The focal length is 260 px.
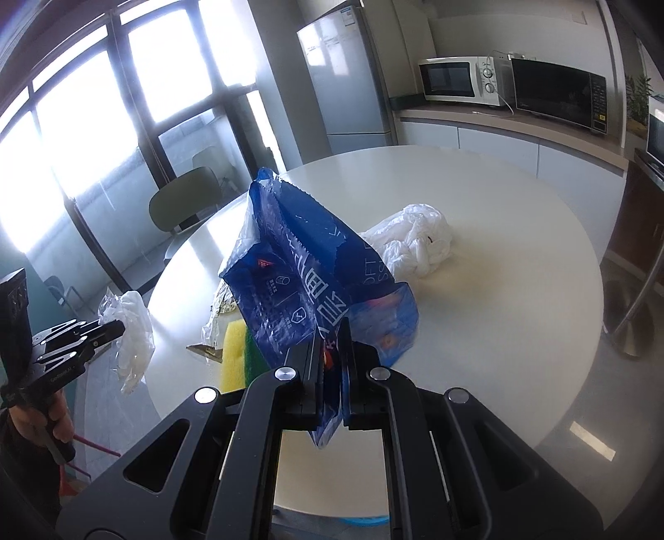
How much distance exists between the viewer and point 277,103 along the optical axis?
1420 millimetres

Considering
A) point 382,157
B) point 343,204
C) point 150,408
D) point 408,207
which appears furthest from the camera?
point 150,408

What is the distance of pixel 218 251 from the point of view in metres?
0.437

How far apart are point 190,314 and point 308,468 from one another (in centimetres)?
26.6

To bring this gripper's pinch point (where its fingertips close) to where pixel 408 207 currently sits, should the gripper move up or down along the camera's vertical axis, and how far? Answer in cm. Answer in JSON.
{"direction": "up", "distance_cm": 10.4}

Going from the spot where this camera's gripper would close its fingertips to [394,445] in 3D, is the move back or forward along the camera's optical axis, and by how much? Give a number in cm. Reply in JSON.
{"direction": "back", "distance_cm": 7.8}

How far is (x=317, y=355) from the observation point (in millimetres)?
94

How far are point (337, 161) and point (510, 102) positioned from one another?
88.7 centimetres

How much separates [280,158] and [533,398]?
1.953 metres

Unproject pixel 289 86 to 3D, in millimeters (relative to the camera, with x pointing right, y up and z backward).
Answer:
(-261, 1128, -1320)

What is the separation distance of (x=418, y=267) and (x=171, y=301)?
375mm

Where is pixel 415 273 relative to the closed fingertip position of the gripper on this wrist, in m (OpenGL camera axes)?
(0.083, 0.028, -0.117)

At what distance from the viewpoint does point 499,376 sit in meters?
0.160

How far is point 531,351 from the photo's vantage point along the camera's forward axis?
0.532 ft

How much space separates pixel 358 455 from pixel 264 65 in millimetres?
1888

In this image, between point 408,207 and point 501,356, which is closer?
point 501,356

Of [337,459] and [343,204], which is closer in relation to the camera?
[337,459]

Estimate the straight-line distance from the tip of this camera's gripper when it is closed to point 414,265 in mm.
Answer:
142

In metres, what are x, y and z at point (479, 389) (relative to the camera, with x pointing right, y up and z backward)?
(0.116, -0.097, -0.159)

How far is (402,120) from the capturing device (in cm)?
109.1

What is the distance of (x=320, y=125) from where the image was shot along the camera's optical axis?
1.469 meters

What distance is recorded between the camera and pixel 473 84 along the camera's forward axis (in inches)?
30.88

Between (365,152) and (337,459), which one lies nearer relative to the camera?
(337,459)

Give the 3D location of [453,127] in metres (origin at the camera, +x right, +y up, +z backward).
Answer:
(0.540, 0.605, -0.920)

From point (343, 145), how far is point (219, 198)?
794mm

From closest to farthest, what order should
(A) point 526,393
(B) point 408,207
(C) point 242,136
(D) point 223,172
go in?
(A) point 526,393, (B) point 408,207, (C) point 242,136, (D) point 223,172

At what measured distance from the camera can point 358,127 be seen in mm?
1217
